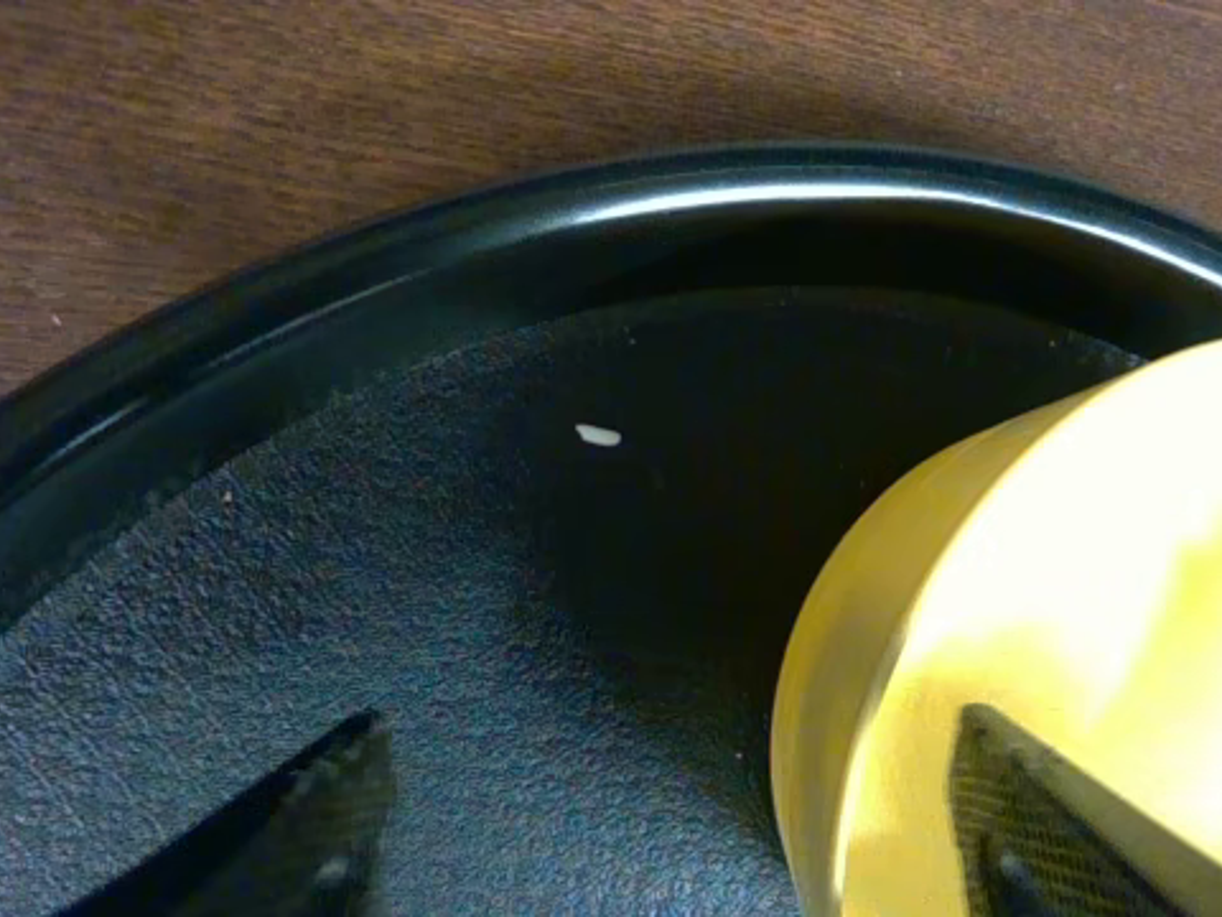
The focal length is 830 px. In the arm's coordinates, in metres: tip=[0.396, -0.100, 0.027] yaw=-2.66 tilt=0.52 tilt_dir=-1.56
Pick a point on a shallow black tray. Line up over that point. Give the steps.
Shallow black tray: at (464, 571)
Where the gripper would land: (618, 679)
Gap right in the picture ≈ -0.023 m
Gap up in the picture ≈ 0.018 m
Picture right, in the arm's axes = (cos(yaw), sin(yaw)) = (cos(-2.66), sin(-2.66)) = (-0.886, -0.463)
Picture up, in the arm's axes = (-sin(yaw), cos(yaw)) = (0.463, -0.886)
Move = gap right · picture right + gap up · picture up = -0.023 · (-0.886, -0.463) + 0.018 · (0.463, -0.886) = (0.029, -0.005) m
New position = tip + move = (0.396, -0.100) + (0.029, -0.005) = (0.425, -0.105) m
Distance to move = √(0.029² + (-0.005)²) = 0.029 m
Lined up to begin with (within 0.02 m)? 0.029 ≥ 0.02, so no
